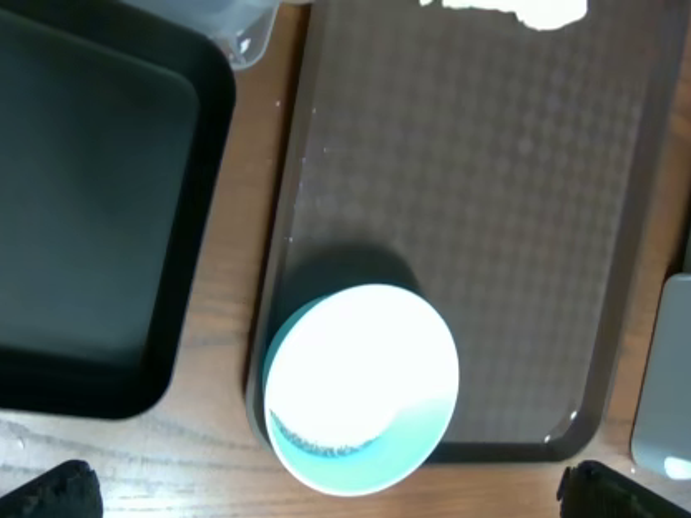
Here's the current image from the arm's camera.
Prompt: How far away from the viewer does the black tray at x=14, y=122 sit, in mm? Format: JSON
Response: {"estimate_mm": 253}

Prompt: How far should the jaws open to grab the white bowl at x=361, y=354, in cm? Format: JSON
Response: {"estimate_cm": 11.6}

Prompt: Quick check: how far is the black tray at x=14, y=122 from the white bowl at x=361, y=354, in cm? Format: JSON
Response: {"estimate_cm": 22.0}

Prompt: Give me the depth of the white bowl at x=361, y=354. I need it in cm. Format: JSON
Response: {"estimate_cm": 33.2}

